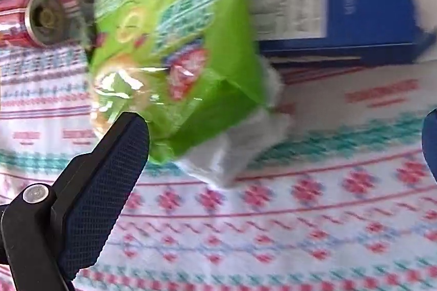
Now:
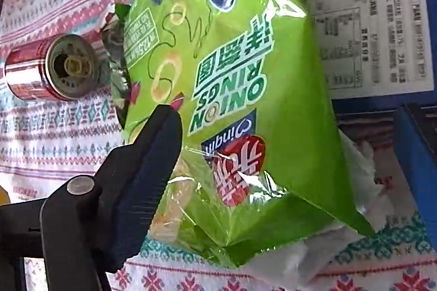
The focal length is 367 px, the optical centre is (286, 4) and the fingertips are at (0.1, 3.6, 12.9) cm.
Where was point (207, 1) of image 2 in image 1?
out of view
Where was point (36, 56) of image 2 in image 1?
[18, 6]
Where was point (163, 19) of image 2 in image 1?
out of view
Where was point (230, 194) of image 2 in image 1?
[179, 91]
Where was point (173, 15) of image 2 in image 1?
out of view
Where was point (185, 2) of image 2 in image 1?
out of view
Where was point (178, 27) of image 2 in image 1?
out of view
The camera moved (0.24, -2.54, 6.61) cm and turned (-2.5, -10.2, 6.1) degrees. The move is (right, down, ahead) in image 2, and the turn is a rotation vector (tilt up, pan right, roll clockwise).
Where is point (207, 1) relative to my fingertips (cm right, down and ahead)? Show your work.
Same point in image 1: out of view, so can't triangulate
Depth ≈ 15.1 cm
Right of the camera = (x - centre x) * depth / focal length = (207 - 286) * 15.1 / 367 = -3.3 cm
Down from the camera = (y - centre y) * depth / focal length = (1 - 4) * 15.1 / 367 = -0.1 cm
Offset = (right, down, depth) - fingertips = (-3.3, -0.1, 15.1) - (0.1, 3.6, 12.9) = (-3.4, -3.7, 2.2) cm
Between the fingers? no
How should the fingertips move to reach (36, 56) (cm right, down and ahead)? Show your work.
Same point in image 1: (18, 6)
Lens distortion: too large to triangulate
Depth ≈ 21.8 cm
Right of the camera ≈ -18.0 cm
Down from the camera ≈ 3.8 cm
Offset = (right, down, depth) - fingertips = (-18.0, 3.8, 21.8) - (0.1, 3.6, 12.9) = (-18.1, 0.2, 8.9) cm
Between the fingers? no
